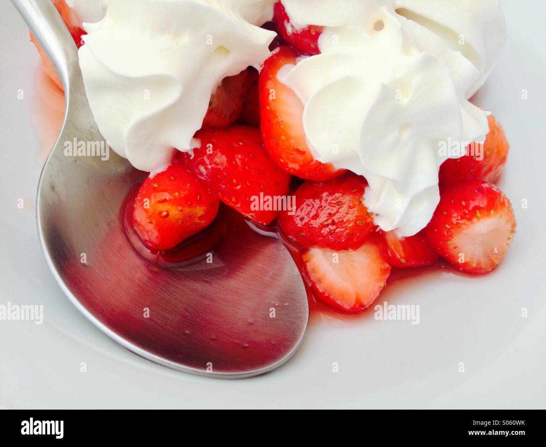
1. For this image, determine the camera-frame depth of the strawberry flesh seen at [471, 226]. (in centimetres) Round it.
About 19 cm.
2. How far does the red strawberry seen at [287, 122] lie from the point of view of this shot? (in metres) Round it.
About 0.18 m.
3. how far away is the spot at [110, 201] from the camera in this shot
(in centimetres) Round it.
About 19 cm.
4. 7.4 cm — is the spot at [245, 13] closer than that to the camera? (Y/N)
N.
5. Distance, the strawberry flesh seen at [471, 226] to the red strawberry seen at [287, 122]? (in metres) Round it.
About 0.05 m.
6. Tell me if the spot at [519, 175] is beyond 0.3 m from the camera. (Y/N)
N.
